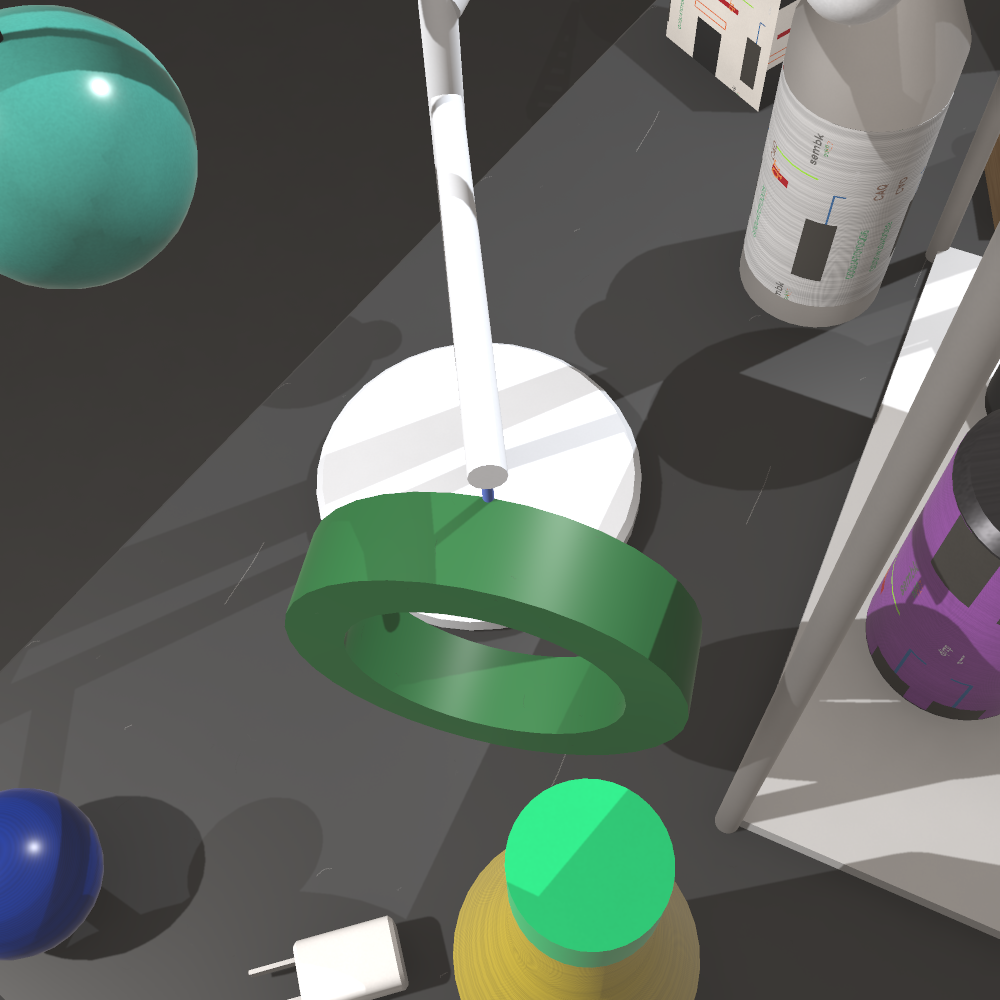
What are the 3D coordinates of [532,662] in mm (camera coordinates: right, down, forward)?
(10, 48, 358)

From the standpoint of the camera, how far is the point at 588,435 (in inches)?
20.17

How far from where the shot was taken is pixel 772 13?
57.4 cm

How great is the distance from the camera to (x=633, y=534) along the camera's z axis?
0.50 metres

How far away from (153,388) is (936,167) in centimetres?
113.1

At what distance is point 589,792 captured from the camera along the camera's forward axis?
0.22 meters

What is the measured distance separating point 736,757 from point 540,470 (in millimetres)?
141

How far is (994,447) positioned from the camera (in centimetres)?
36.8

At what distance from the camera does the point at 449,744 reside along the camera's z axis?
0.46 metres

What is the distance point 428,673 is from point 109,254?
14.7 centimetres

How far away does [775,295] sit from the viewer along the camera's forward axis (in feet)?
1.79

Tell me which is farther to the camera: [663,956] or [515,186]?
[515,186]

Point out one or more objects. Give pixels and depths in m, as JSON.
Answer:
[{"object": "plug", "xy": [347, 963], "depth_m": 0.405}, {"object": "bottle", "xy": [579, 906], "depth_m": 0.208}]

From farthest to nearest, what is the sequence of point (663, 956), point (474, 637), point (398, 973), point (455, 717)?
point (474, 637) → point (398, 973) → point (455, 717) → point (663, 956)

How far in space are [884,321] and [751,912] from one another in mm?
277

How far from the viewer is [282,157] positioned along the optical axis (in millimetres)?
1715

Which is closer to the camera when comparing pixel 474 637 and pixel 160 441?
pixel 474 637

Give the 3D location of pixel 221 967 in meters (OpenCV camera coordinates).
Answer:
(-0.098, 0.165, 0.424)
